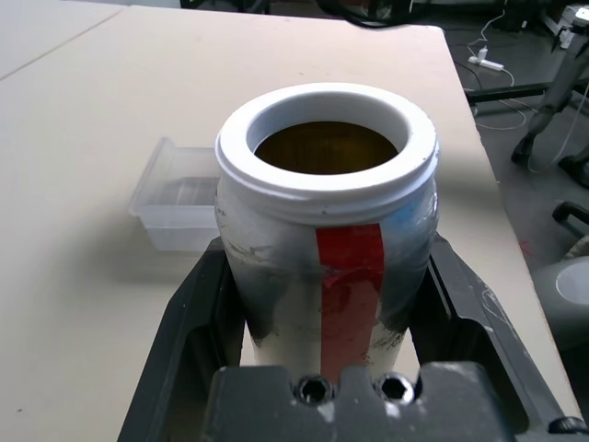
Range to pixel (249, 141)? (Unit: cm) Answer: 8.3
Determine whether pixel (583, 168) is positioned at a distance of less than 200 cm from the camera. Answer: yes
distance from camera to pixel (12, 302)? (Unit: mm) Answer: 223
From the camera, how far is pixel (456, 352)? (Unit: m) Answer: 0.080
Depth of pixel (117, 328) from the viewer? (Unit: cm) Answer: 21.7
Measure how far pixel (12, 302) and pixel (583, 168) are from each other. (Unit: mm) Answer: 1809
